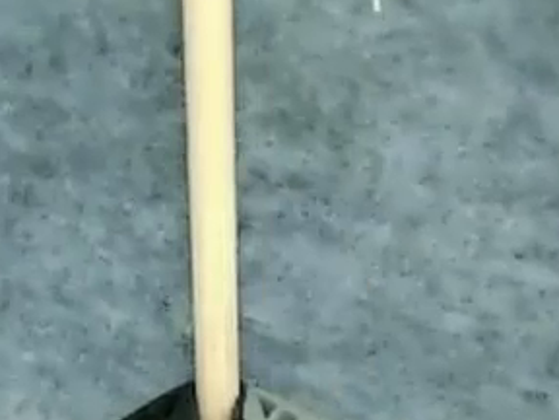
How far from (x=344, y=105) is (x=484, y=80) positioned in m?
0.017

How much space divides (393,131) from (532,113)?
0.017 metres

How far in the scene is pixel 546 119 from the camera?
0.107 m

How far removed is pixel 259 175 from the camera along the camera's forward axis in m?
0.108

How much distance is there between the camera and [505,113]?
10.7 centimetres

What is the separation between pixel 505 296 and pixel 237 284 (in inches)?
1.34

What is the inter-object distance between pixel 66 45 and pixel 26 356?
0.132 feet

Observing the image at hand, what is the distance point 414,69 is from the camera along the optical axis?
0.106 meters

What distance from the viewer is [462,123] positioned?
10.7 cm

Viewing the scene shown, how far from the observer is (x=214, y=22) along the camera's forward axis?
0.341ft

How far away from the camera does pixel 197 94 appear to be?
0.106 m

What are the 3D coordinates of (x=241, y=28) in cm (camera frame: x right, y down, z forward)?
(-0.4, -2.1, 10.5)

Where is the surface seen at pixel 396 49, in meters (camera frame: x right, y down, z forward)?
(0.014, -0.019, 0.105)

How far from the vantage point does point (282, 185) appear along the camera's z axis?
0.109m

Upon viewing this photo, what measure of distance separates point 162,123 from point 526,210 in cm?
4.6

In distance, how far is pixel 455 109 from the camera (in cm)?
10.7

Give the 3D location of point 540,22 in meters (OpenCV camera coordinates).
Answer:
(0.030, -0.021, 0.104)

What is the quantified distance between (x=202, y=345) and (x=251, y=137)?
2.8 cm
